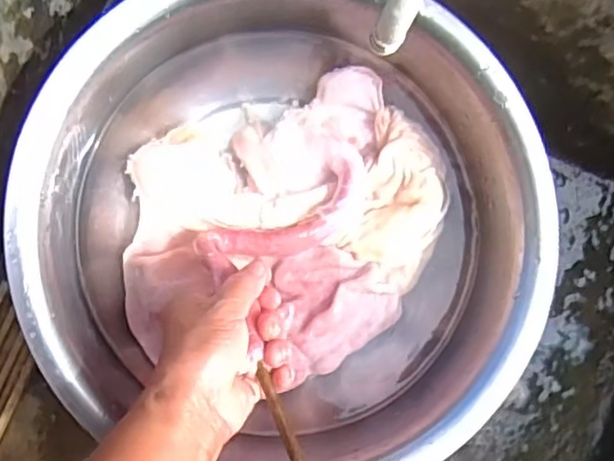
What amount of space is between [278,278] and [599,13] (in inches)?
10.49

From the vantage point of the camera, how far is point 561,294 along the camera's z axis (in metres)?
0.54

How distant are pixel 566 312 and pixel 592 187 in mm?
105

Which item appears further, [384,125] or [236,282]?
[384,125]

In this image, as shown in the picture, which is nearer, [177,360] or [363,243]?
[177,360]

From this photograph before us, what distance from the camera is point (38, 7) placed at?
409 mm

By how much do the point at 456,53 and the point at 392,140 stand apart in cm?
7.7

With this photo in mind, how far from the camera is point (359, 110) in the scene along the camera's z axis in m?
0.49

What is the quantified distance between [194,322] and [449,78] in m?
0.24

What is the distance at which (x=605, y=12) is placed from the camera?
1.287 feet

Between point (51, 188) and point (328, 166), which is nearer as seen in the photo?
point (51, 188)

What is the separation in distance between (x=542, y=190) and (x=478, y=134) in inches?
2.37

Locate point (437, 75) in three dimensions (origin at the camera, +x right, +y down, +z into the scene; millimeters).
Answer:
(92, -109, 459)

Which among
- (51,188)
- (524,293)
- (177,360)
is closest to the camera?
(177,360)

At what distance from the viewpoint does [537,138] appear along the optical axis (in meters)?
0.43

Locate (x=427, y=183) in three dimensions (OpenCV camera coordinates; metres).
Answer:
(0.088, -0.034, 0.477)

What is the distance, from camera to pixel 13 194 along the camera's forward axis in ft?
1.24

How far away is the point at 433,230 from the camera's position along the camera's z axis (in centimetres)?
48.0

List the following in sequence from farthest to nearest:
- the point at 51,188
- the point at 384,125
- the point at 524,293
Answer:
the point at 384,125 > the point at 524,293 > the point at 51,188

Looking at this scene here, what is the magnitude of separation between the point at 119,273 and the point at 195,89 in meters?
0.15

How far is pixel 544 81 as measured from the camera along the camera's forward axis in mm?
468

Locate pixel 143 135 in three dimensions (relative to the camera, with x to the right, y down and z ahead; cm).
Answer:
(-12.1, -7.0, 47.4)

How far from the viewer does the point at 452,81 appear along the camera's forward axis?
1.477ft
